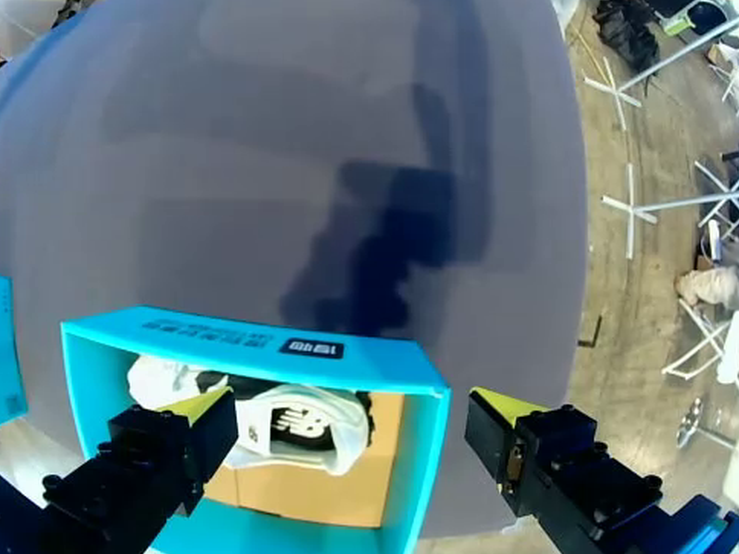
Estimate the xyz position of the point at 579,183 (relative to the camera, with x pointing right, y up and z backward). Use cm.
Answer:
(29.2, 12.6, -36.5)

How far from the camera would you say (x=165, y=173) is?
0.345 meters

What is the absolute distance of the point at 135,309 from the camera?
1.082ft

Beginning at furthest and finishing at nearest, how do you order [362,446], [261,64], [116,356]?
[261,64]
[116,356]
[362,446]

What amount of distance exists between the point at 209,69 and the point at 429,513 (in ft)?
2.323

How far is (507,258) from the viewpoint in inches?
14.35

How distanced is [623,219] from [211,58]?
65.21 inches

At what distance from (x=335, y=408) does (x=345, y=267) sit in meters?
0.153

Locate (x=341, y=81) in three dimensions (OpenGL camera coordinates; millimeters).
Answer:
(-33, 243, -349)

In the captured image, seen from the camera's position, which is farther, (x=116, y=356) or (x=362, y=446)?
(x=116, y=356)

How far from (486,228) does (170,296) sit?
15.66 inches

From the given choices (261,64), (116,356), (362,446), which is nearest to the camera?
(362,446)

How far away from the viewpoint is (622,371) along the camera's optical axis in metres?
1.213

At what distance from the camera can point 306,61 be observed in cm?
34.5

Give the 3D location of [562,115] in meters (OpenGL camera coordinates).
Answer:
(0.281, 0.229, -0.360)

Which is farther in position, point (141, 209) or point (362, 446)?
point (141, 209)

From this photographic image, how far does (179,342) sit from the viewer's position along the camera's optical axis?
243 millimetres

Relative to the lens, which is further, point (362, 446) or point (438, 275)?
point (438, 275)

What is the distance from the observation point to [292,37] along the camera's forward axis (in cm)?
34.2

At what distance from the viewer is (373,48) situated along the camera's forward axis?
34.7 centimetres

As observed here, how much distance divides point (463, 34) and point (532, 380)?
486mm

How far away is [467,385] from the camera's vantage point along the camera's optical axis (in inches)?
14.50

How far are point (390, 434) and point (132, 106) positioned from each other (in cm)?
59.1
